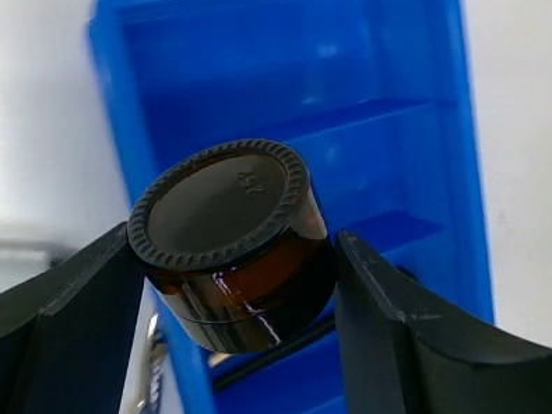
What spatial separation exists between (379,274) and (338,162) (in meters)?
0.278

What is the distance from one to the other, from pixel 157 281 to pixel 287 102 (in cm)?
25.1

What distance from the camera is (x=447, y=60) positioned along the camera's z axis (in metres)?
0.313

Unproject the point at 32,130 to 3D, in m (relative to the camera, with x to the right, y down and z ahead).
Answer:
(-0.136, -0.043, 0.300)

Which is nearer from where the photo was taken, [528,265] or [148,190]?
[148,190]

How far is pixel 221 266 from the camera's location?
11.2 cm

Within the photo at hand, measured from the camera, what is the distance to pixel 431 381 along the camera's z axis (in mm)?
65

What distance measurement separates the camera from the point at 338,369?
0.377 m

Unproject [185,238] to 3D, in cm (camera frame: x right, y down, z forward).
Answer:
(-2.1, 0.7, 12.4)

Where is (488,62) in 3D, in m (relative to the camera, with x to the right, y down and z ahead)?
(0.166, -0.113, 0.427)

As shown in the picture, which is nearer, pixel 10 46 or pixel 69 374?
pixel 69 374

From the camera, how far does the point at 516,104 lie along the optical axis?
1.467 feet

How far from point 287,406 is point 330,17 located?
25.2 centimetres

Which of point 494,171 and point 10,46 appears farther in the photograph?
point 494,171

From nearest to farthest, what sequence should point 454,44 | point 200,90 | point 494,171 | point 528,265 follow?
1. point 454,44
2. point 200,90
3. point 494,171
4. point 528,265

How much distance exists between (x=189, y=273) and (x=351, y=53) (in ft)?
0.950

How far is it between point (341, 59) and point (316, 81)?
2.4 centimetres

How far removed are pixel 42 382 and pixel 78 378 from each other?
0.016 meters

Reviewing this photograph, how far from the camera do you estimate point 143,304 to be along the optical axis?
1.135 ft

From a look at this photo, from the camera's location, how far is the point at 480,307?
356 millimetres

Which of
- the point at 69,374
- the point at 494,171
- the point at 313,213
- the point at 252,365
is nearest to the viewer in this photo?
the point at 69,374

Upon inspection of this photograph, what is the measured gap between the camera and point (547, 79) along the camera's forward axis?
1.499ft

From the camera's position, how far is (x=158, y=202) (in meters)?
0.140
